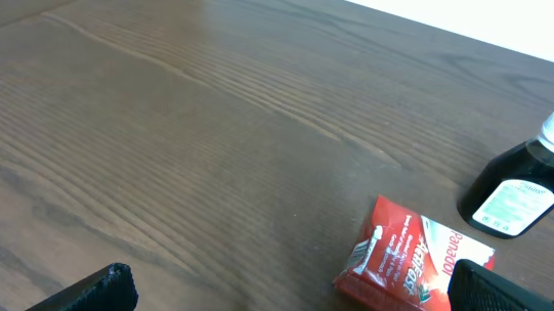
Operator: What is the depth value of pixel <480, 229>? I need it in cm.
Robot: roughly 27 centimeters
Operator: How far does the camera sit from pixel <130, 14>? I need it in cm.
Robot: roughly 49 centimeters
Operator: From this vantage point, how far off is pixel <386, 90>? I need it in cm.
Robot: roughly 40 centimeters
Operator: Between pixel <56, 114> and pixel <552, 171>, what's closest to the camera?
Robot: pixel <552, 171>
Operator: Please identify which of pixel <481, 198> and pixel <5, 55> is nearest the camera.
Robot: pixel <481, 198>
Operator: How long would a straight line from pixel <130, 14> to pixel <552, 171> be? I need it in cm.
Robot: roughly 52 centimeters
